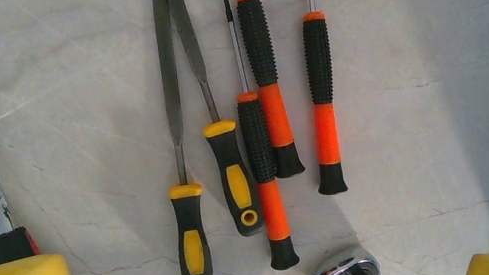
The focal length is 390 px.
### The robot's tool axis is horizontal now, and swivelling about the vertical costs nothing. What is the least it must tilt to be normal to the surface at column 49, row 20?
90 deg

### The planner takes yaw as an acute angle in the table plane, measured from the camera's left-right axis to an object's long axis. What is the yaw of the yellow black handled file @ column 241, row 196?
73 deg

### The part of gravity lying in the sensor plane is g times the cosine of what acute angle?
77 deg

